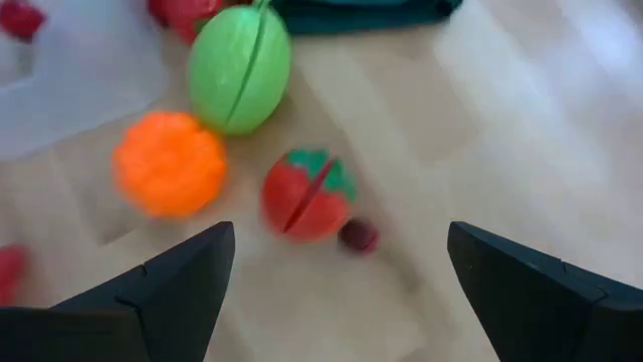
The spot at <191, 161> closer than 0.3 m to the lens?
Yes
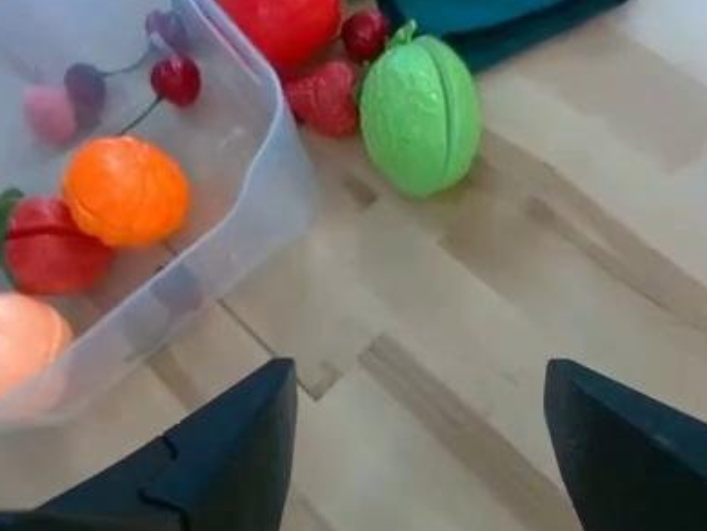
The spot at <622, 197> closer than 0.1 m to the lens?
No
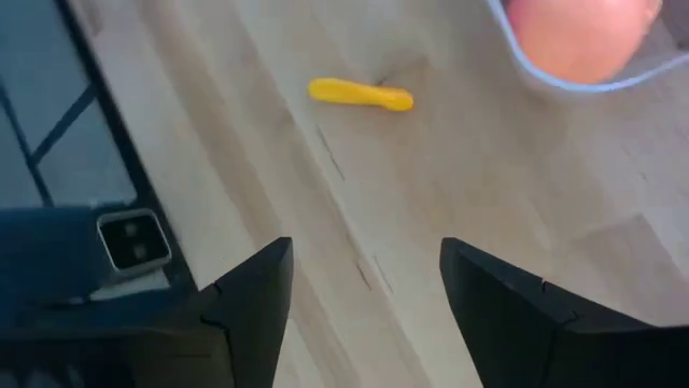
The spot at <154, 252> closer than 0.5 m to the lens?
Yes
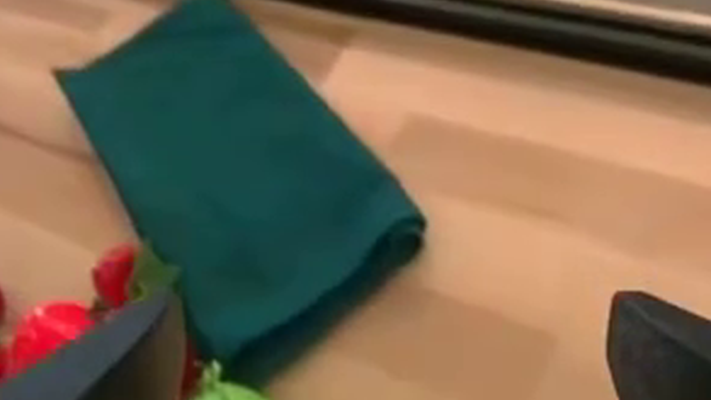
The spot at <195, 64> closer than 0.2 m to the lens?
No
